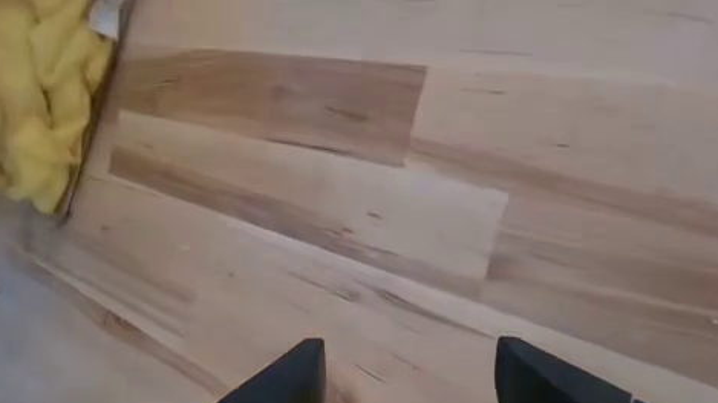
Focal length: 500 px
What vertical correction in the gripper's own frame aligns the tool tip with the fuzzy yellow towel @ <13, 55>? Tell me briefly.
Go 0.08 meters up.
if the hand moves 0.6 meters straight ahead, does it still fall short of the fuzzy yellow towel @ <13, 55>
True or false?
false
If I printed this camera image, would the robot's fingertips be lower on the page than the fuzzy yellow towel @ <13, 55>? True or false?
True.
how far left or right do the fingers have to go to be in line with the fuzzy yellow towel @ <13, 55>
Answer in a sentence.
Measured left/right from the fingertips, the fuzzy yellow towel @ <13, 55> sits 0.24 meters to the left.
